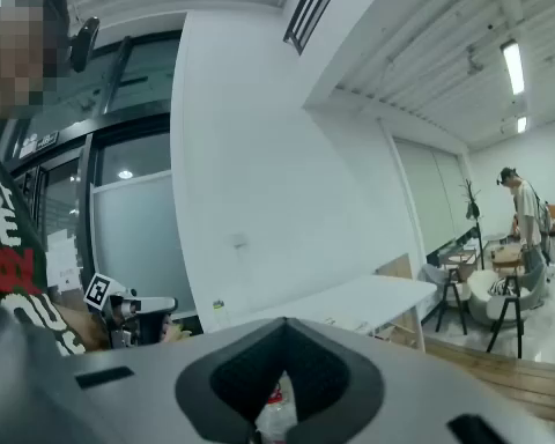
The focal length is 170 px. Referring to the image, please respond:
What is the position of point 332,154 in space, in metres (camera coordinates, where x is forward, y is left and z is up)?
(1.522, -0.505, 0.636)

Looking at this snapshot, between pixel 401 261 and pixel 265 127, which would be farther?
pixel 401 261

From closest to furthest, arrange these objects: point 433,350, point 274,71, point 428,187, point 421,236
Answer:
point 433,350 → point 274,71 → point 421,236 → point 428,187

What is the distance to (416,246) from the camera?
1.697m

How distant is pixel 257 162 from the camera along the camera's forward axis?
4.239ft

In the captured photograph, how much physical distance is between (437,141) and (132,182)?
4.698 m

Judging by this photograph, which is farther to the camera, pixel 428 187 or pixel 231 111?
pixel 428 187

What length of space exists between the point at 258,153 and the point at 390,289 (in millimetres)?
1289

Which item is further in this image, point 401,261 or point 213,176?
point 401,261

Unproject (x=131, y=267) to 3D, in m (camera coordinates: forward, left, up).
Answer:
(1.176, 1.203, -0.358)

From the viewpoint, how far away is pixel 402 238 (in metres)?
1.634

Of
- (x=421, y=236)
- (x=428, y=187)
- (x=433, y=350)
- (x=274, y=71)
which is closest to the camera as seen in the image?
(x=433, y=350)

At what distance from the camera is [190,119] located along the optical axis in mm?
1205

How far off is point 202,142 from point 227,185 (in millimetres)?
393

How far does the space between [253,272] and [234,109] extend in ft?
4.323

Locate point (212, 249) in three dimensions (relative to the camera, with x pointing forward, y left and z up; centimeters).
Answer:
(109.5, 42.7, -17.4)

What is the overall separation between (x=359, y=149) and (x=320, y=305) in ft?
5.186

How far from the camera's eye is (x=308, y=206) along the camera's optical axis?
1346mm

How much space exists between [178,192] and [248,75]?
1331 millimetres

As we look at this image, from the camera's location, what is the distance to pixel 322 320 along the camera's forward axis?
2.278ft

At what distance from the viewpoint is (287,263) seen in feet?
3.985

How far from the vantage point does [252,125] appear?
133.8cm

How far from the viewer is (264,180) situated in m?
1.280
